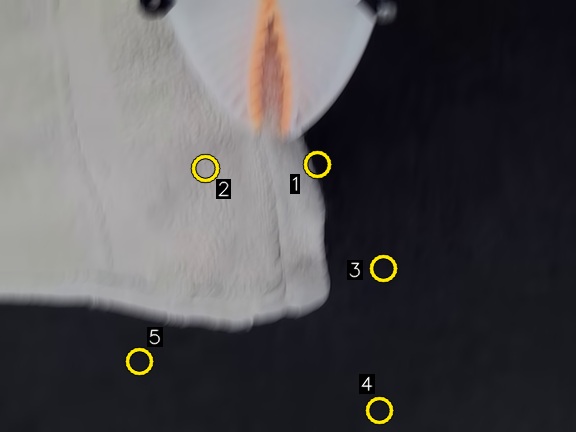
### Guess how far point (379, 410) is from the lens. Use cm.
about 18.9 cm

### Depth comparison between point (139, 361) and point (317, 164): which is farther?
point (139, 361)

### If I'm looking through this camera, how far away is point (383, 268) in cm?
about 16.2 cm

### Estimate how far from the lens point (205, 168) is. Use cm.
about 13.4 cm

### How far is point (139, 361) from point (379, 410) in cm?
about 10.5 cm

